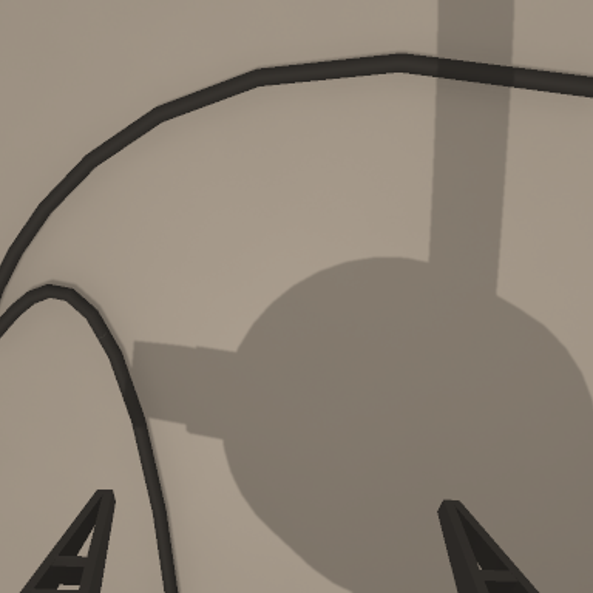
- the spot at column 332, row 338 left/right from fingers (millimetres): right: 17
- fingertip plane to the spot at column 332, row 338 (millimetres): 44
